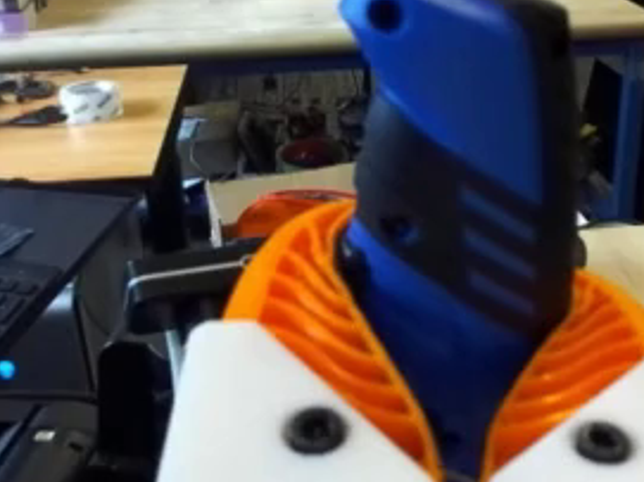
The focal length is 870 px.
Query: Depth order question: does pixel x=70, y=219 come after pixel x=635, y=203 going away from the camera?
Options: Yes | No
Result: No
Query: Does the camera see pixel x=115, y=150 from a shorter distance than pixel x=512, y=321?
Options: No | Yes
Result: No
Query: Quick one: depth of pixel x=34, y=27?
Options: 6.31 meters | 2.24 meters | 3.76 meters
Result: 2.24 meters
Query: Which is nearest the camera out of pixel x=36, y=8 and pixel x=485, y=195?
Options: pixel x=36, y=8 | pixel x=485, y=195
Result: pixel x=485, y=195
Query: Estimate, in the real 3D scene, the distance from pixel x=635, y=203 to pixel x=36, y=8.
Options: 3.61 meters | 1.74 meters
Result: 1.74 meters
